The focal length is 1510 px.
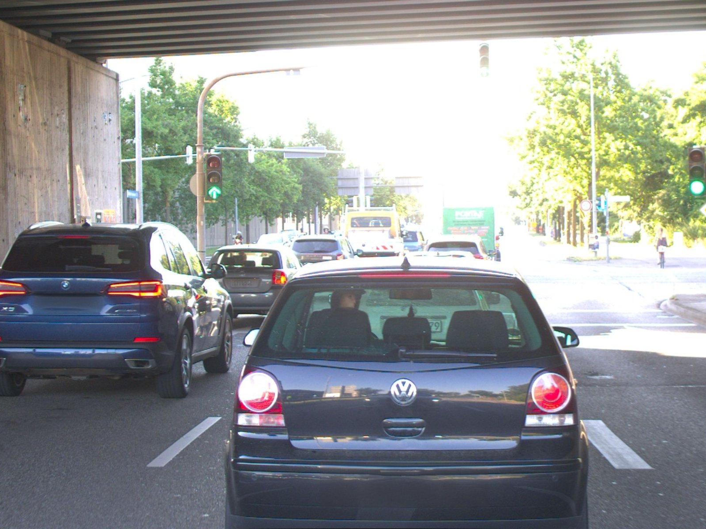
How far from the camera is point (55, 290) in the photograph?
13.9 meters

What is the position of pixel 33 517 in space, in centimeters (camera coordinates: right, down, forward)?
(-182, 143, 860)

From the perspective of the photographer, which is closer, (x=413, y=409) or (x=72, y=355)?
(x=413, y=409)

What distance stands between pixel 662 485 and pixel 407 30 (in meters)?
17.9

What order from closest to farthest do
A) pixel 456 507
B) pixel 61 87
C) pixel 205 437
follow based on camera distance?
pixel 456 507 → pixel 205 437 → pixel 61 87

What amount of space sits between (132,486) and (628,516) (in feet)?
10.4

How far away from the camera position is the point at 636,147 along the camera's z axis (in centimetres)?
7850

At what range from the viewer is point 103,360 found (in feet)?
45.1

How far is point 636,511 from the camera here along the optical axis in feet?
28.5

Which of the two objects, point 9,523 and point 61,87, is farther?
point 61,87

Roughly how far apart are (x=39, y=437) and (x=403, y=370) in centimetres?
663

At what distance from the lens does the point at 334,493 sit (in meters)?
6.04

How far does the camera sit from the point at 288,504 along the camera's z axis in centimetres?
609

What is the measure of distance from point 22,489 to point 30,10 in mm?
15772

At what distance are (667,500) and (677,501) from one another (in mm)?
136

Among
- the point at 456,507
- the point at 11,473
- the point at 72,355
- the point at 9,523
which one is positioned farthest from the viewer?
the point at 72,355

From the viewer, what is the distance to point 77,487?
9609 mm

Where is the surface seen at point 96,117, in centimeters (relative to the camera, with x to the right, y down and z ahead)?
(-466, -265, 2748)

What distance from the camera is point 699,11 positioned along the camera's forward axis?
25.6 meters

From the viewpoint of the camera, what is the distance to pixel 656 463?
10.6 metres

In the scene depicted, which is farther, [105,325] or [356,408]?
[105,325]

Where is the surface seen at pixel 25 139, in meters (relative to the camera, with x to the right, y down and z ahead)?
(-5.02, -1.91, 23.19)

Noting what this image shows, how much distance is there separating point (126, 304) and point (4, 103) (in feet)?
31.3
